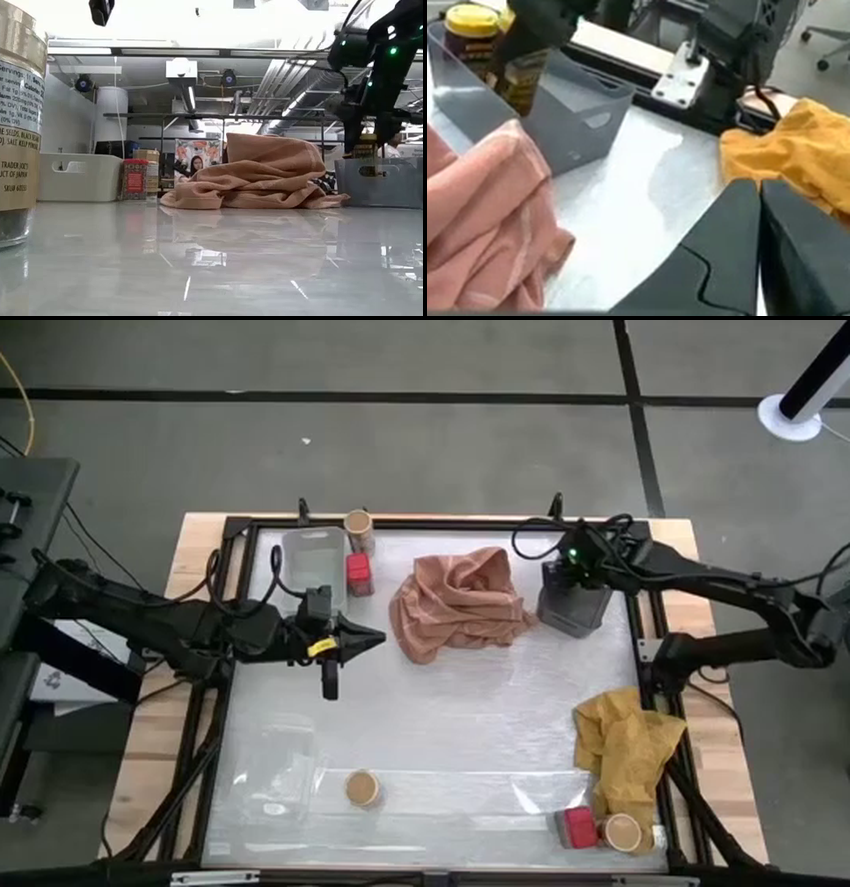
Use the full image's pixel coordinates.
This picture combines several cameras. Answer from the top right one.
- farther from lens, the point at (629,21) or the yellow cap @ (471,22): point at (629,21)
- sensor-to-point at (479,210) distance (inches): 16
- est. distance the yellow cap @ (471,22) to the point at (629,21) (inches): 77
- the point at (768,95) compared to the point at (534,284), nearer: point at (534,284)
